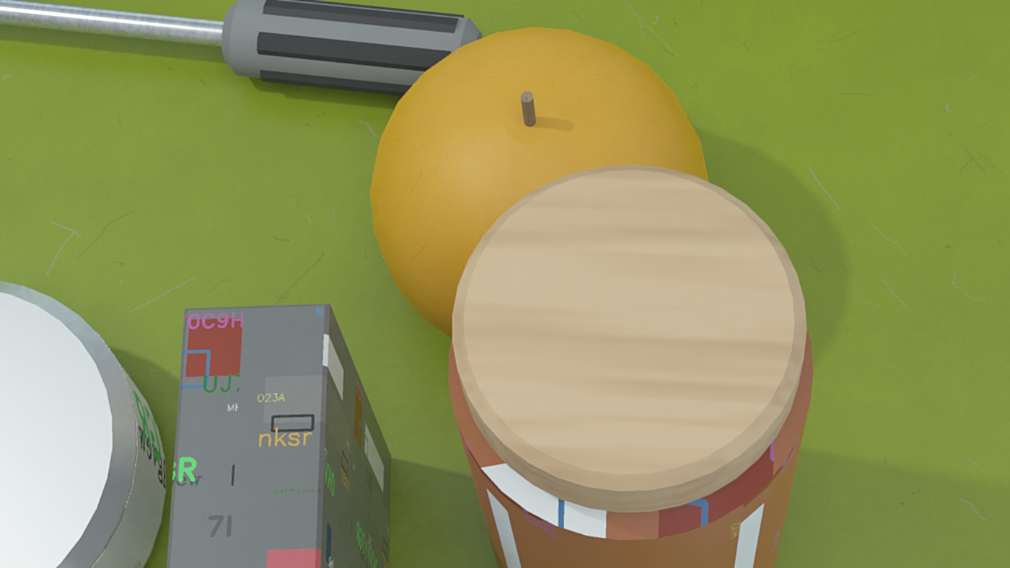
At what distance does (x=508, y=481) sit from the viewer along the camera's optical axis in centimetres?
30.1

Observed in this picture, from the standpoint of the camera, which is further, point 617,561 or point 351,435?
point 351,435

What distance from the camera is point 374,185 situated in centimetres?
40.2

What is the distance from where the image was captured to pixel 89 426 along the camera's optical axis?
1.297 feet

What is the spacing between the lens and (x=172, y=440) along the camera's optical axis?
43.0cm

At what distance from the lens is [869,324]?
429 millimetres

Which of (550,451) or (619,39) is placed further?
(619,39)

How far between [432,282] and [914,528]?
119 mm

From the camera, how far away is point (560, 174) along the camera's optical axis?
0.38 metres

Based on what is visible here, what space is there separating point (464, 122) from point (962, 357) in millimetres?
129

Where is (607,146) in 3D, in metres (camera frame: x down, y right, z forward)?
(-0.028, 0.021, 0.379)

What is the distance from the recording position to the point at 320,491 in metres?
0.33

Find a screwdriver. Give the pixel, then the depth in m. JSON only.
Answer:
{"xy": [286, 38], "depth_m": 0.448}

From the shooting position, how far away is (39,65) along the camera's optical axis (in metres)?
0.47

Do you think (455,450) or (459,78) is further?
(455,450)

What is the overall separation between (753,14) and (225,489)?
20.3 centimetres

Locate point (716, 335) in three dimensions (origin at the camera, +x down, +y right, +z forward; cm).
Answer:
(0.8, 3.3, 28.9)

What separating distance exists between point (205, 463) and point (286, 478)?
0.01 m
